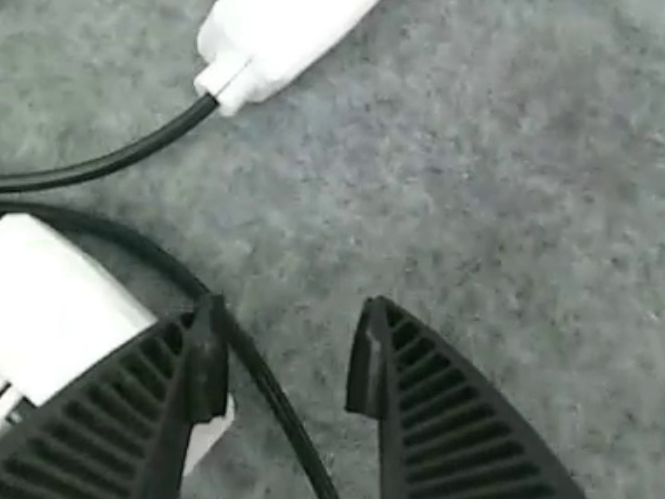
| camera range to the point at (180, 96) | 6.3 inches |
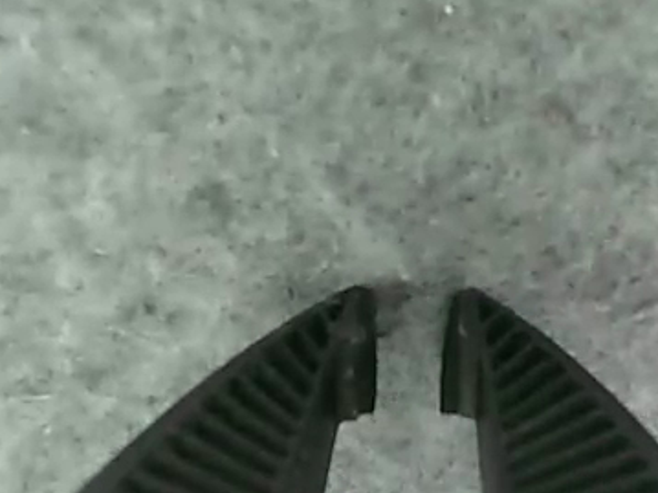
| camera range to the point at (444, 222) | 4.7 inches |
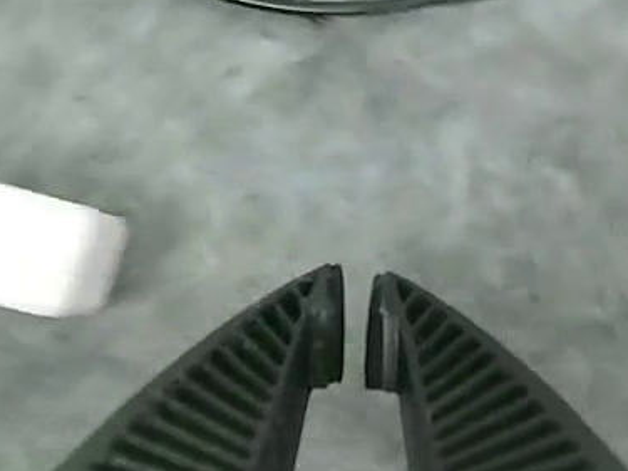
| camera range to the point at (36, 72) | 7.1 inches |
